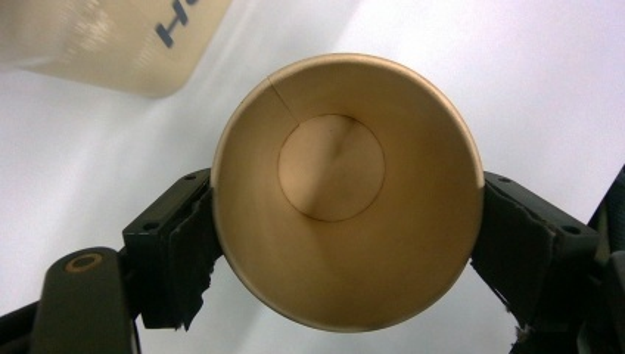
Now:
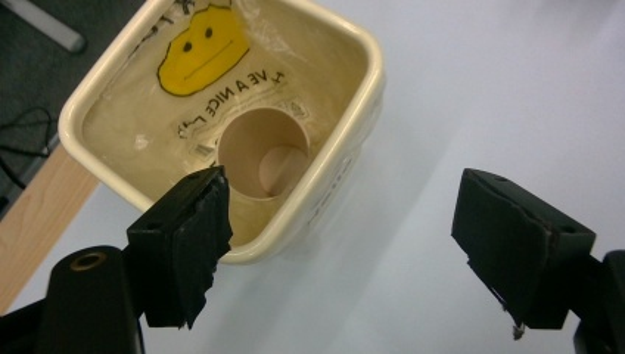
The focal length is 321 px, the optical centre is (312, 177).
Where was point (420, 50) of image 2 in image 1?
out of view
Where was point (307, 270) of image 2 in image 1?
[194, 132]
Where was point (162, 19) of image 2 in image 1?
out of view
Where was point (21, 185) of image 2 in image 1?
out of view
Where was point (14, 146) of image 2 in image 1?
out of view
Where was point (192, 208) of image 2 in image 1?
on the gripper
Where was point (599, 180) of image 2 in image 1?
out of view
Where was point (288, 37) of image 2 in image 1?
out of view
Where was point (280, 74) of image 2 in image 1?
out of view
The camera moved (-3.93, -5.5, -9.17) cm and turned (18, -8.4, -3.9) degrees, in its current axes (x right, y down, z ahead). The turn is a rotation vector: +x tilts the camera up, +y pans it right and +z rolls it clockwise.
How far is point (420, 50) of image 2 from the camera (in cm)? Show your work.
In image 1: out of view, so can't triangulate
Depth by eye ≈ 33.4 cm
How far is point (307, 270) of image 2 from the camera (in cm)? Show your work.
In image 1: (194, 132)
Lens distortion: small
Without the rotation = (194, 132) rotated by (-18, 8.4, 3.9) degrees = (245, 227)
Disparity in x = 245 − 307 = -62 px
Pixels from centre = 245 − 312 = -67 px
Depth = (focal length × move right − pixels from centre × move ahead) / disparity = (321 × (-3.93) − (-67) × (-9.17)) / (-62) = (-1261.53 − 614.39) / (-62) = -1875.92 / (-62) = 30.3 cm
